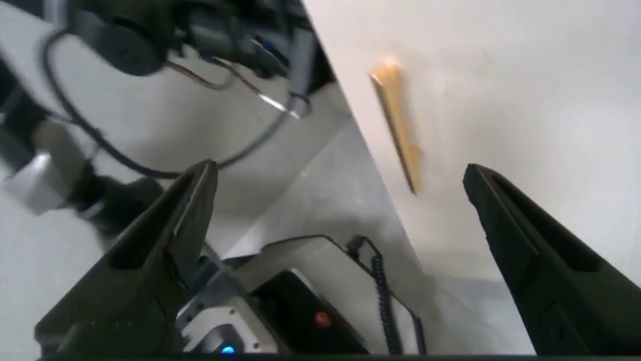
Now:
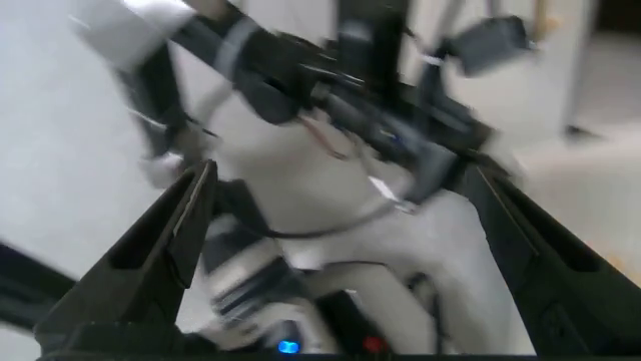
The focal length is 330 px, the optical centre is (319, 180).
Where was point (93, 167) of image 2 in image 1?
out of view
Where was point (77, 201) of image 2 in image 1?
out of view
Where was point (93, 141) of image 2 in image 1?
out of view
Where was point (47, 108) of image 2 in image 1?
out of view
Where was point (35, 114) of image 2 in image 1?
out of view
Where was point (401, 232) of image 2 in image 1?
[337, 196]
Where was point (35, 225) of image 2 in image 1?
out of view
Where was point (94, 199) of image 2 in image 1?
out of view
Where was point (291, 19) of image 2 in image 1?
out of view
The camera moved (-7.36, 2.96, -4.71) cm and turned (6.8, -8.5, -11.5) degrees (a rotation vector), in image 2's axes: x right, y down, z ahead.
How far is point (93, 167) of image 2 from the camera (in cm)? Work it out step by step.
Same point in image 1: out of view, so can't triangulate
Depth by eye ~ 70.3 cm
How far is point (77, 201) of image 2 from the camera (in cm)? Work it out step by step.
Same point in image 1: out of view, so can't triangulate
Depth by eye ~ 72.1 cm
